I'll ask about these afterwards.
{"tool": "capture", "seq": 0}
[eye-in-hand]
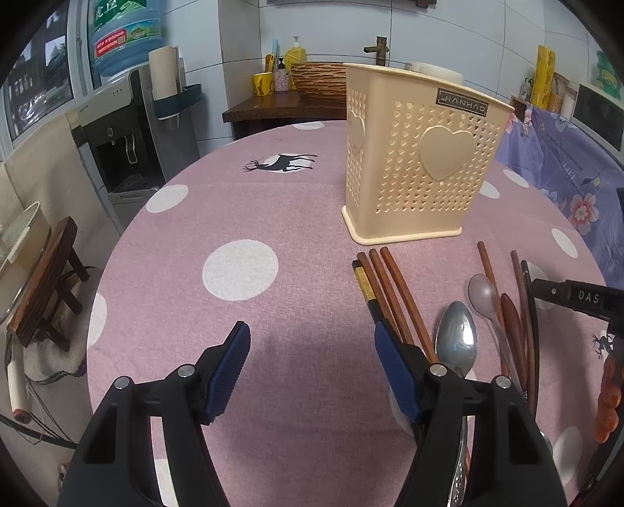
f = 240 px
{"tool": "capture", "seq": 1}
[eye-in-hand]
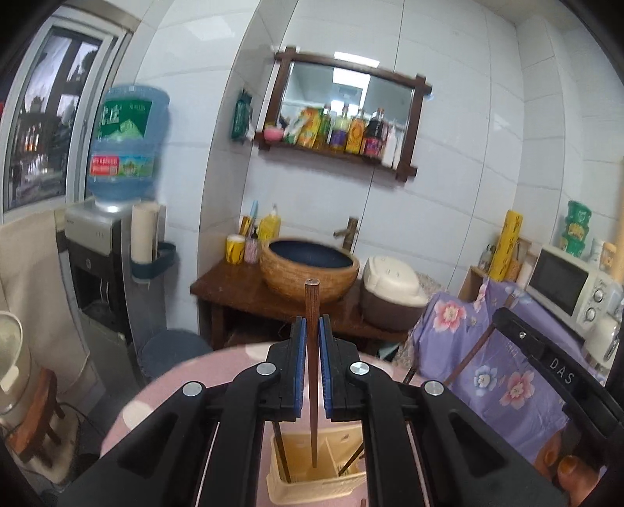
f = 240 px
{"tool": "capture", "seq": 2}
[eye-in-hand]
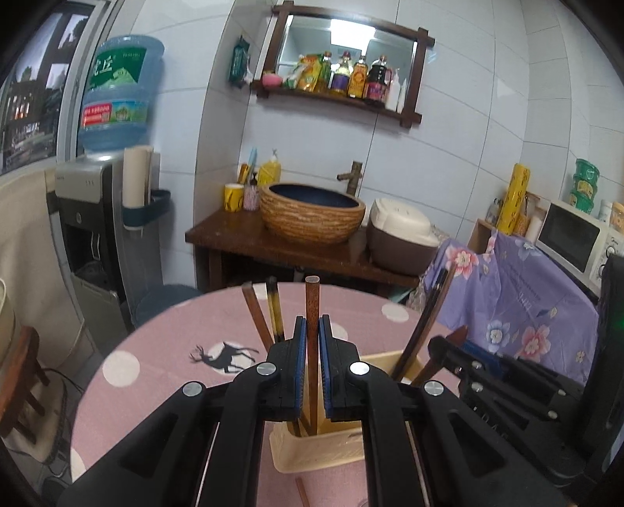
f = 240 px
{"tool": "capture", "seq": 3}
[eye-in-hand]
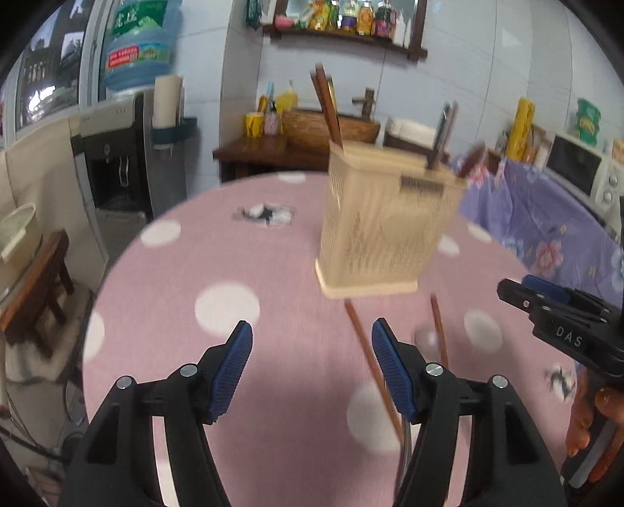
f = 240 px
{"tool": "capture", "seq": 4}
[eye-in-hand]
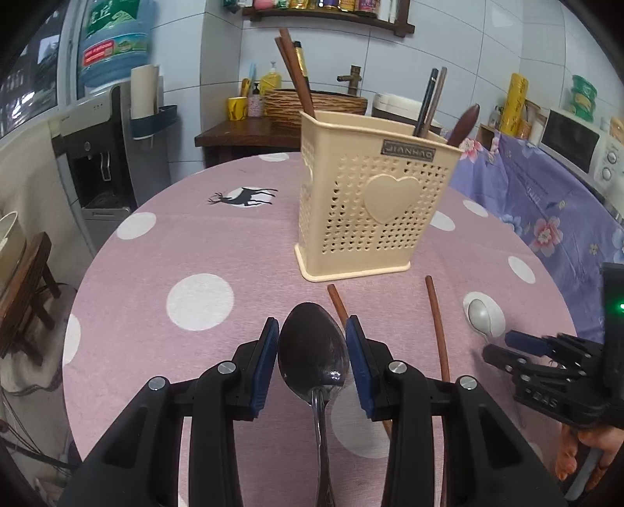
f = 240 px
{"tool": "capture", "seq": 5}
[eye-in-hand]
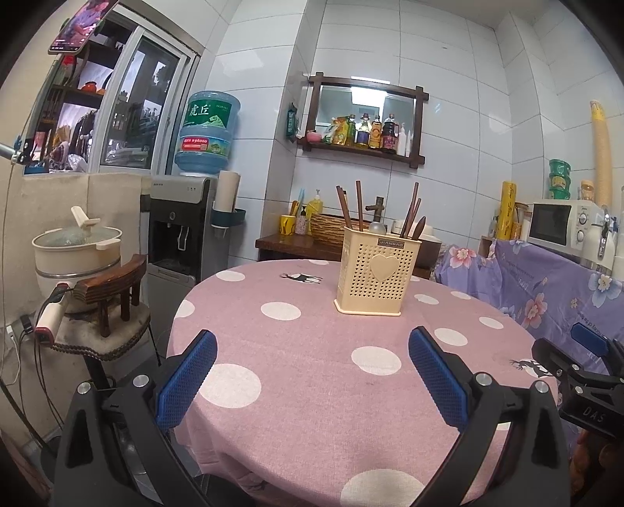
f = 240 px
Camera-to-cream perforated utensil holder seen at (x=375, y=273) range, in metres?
About 0.420 meters.
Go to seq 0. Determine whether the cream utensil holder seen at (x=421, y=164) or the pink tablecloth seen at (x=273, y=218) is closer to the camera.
The cream utensil holder.
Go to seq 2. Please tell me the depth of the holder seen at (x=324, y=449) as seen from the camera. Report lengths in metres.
About 0.152 meters.
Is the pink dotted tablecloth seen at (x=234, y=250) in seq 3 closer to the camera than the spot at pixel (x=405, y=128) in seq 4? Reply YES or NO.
NO.
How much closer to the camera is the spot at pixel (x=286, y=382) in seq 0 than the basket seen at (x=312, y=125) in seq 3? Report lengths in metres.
0.551 meters.
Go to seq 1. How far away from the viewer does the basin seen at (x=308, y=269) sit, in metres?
About 0.759 meters.
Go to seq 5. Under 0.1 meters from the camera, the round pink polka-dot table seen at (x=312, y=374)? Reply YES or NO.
NO.
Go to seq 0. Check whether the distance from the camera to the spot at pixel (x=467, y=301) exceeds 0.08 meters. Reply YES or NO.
YES.
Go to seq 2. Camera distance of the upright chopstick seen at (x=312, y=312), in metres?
About 0.116 meters.
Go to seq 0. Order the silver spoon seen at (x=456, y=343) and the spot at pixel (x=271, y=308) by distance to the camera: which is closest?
The silver spoon seen at (x=456, y=343).
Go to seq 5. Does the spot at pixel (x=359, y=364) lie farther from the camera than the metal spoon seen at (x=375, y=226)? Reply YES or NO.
NO.
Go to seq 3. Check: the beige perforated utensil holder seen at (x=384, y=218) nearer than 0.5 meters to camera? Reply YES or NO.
YES.
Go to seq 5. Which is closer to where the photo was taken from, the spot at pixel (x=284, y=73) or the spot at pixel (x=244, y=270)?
The spot at pixel (x=244, y=270).
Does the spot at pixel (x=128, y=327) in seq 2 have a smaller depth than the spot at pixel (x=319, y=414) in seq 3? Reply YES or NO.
NO.
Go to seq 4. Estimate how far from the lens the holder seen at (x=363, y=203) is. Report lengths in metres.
About 0.190 meters.
